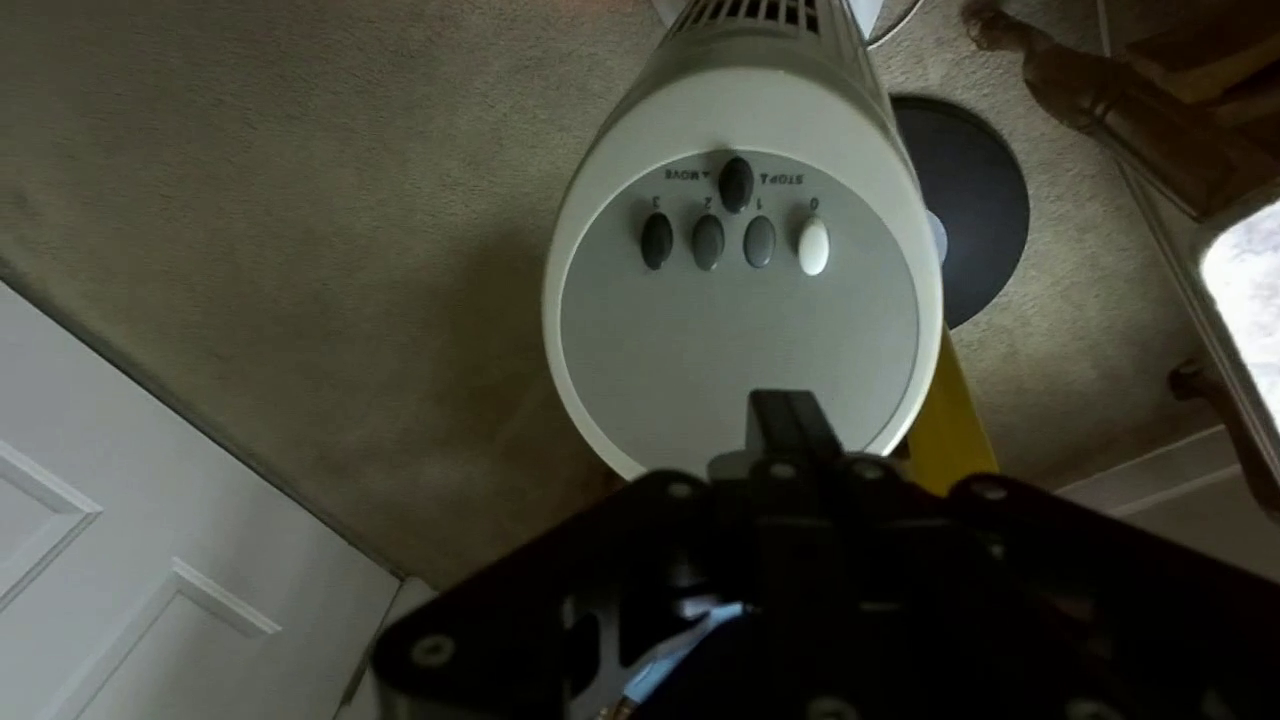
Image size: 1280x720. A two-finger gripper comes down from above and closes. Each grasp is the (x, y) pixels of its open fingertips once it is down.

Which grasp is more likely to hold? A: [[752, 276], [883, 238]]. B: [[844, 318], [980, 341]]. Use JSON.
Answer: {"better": "A", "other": "misses"}

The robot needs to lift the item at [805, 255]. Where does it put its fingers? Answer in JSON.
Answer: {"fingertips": [[764, 241], [858, 248]]}

